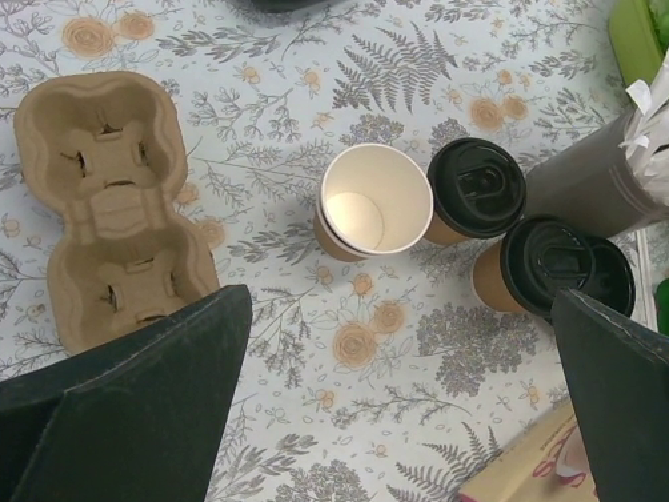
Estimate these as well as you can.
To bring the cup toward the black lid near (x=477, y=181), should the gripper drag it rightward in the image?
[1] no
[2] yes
2
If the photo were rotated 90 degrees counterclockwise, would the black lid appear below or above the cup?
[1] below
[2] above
2
